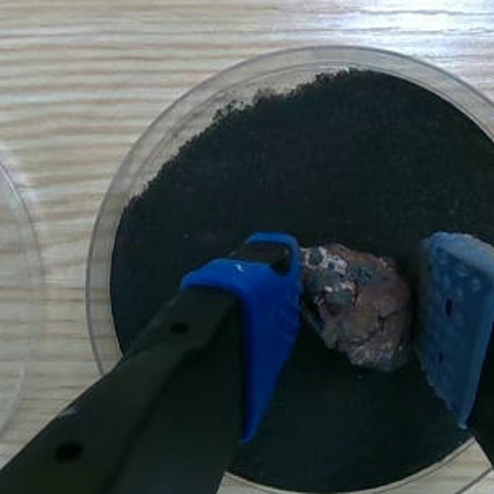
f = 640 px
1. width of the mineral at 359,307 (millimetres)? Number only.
24
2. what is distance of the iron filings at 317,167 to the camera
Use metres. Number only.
0.125
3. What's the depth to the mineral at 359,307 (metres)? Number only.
0.139
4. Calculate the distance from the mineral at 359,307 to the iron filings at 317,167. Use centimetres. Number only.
3.3
